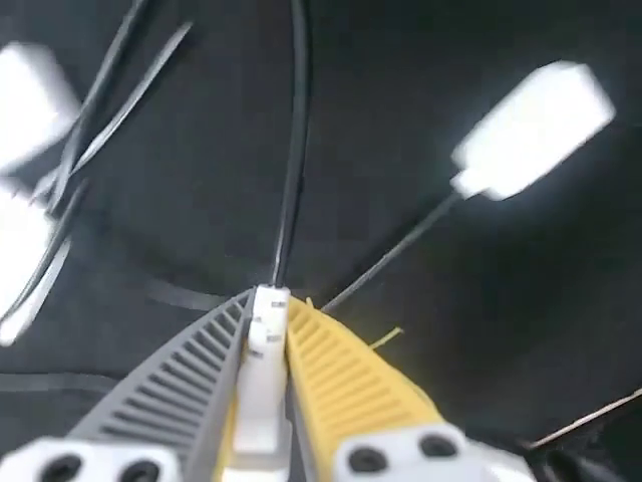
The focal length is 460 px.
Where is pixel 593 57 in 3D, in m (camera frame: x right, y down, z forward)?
(0.116, -0.073, 0.188)

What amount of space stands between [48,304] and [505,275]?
0.757 ft

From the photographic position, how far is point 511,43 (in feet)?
0.613

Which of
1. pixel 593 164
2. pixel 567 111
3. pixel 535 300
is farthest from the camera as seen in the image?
pixel 535 300

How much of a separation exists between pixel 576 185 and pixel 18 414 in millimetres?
322

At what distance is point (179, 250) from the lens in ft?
0.731

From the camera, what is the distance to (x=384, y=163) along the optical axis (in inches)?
8.10

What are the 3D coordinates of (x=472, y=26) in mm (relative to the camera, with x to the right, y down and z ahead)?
(66, -84, 185)

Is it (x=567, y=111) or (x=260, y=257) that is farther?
(x=260, y=257)

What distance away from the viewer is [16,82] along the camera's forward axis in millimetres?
191

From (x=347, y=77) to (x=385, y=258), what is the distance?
0.282 feet

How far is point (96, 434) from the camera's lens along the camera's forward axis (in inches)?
3.02

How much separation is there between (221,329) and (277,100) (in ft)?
0.395

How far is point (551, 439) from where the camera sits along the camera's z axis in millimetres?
259

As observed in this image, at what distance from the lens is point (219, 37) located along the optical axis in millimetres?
189

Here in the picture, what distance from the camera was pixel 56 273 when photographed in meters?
0.229

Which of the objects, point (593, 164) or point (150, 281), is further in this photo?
point (150, 281)
